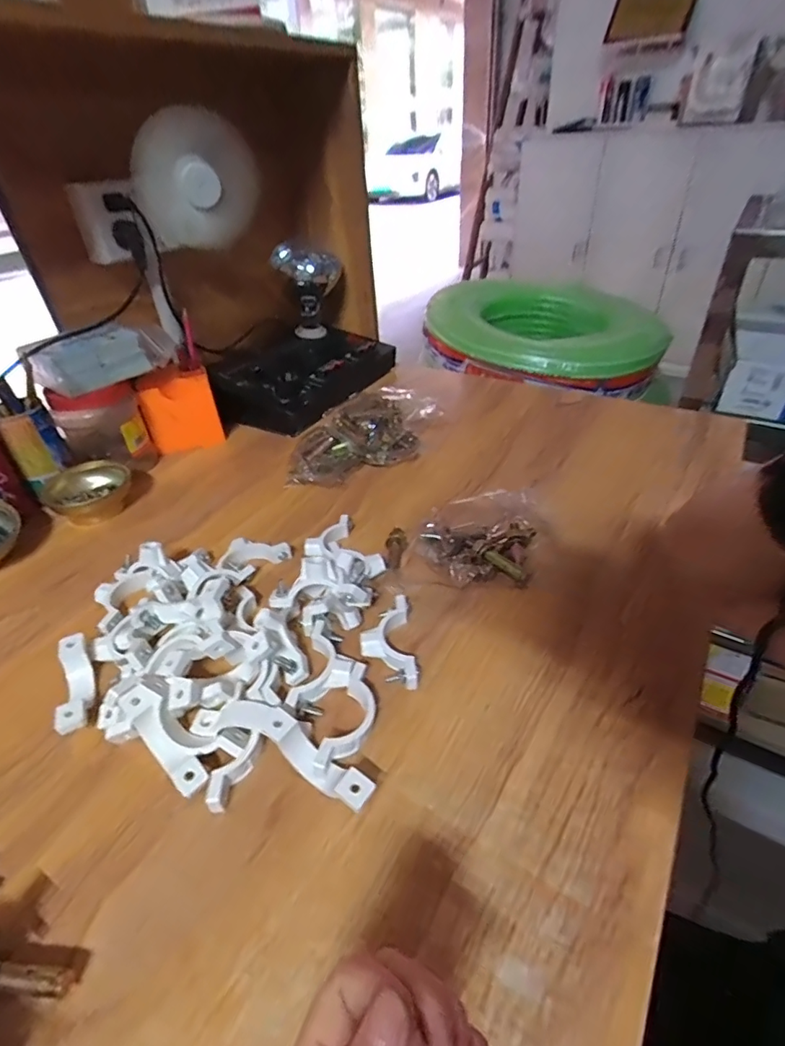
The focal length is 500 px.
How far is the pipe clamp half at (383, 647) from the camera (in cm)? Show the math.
Endpoints: (396, 594), (412, 690)
Actual span ≈ 8.2 cm
Apparent span = √((412 - 396)² + (690 - 594)²) = 97 px
Distance from the camera = focal length × actual span / apparent span = 500 × 8.2 / 97 = 42.3 cm
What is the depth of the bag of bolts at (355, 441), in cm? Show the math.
Endpoints: (289, 465), (441, 414)
Actual span ≈ 21.5 cm
Apparent span = √((441 - 289)² + (465 - 414)²) = 160 px
Distance from the camera = focal length × actual span / apparent span = 500 × 21.5 / 160 = 67.2 cm
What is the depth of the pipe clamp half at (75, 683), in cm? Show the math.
Endpoints: (78, 633), (73, 732)
Actual span ≈ 7.9 cm
Apparent span = √((78 - 73)² + (732 - 633)²) = 99 px
Distance from the camera = focal length × actual span / apparent span = 500 × 7.9 / 99 = 39.9 cm
